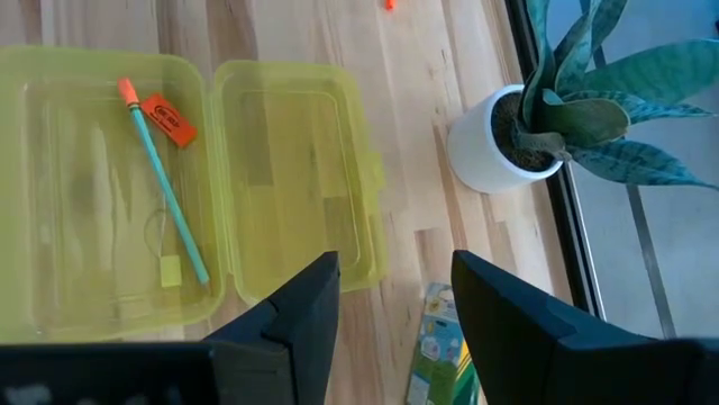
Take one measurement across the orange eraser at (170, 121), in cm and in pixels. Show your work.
Real size ≈ 4.9 cm
Edge pixels: (148, 99), (190, 141)
Apparent size = √((190 − 148)² + (141 − 99)²) = 59 px
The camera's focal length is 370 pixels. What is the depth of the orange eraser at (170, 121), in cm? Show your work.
Distance from the camera = focal length × real size / apparent size = 370 × 4.9 / 59 = 30.7 cm
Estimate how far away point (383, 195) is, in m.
0.377
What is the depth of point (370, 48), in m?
0.404
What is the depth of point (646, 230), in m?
1.632
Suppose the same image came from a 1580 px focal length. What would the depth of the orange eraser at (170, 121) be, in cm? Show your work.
Distance from the camera = focal length × real size / apparent size = 1580 × 4.9 / 59 = 131.2 cm
